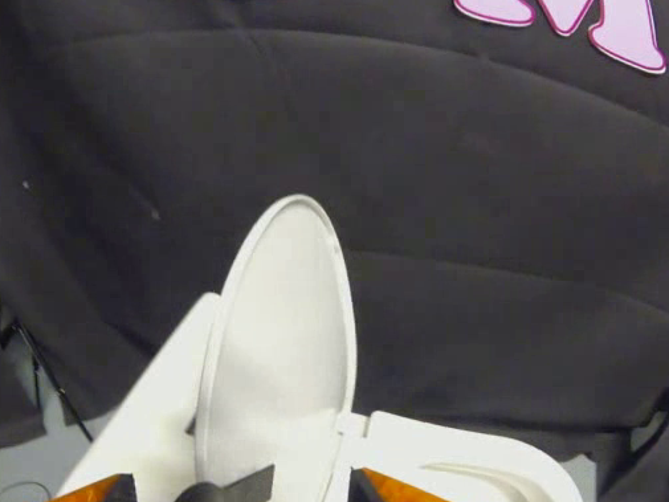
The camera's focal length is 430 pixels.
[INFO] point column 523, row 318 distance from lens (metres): 0.80
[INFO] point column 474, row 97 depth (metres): 0.59
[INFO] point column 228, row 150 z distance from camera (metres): 0.65
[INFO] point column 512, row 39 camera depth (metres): 0.53
